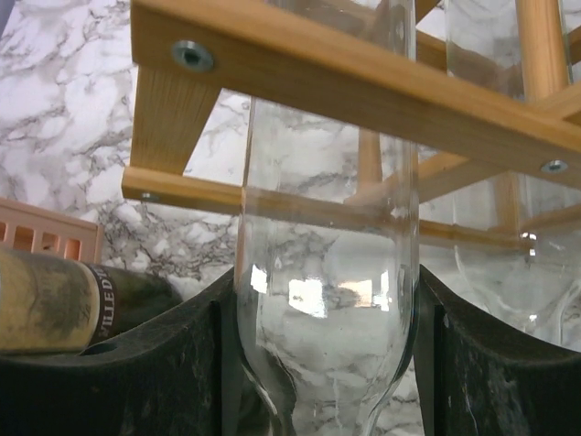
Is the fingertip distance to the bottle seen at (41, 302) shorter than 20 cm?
yes
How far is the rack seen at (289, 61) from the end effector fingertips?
9 cm away.
